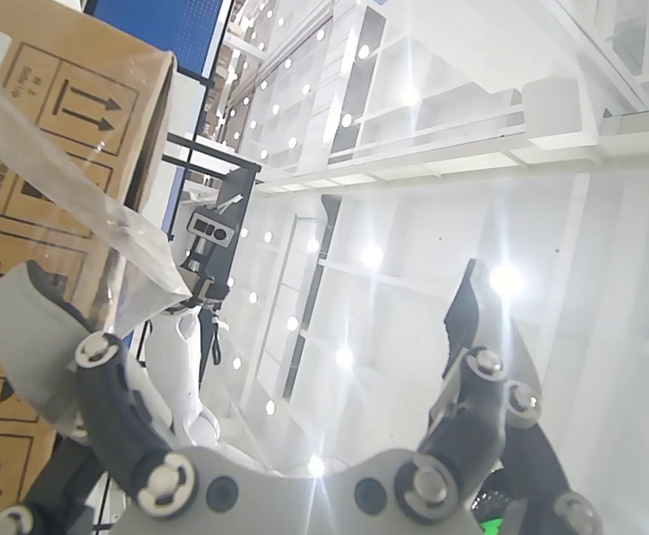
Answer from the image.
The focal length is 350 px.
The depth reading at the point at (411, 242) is 5.1 meters.
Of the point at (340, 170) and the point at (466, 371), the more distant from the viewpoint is the point at (340, 170).
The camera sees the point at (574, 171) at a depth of 4.3 meters.
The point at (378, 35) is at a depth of 4.7 meters.
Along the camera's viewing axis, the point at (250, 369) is 6.0 meters out.
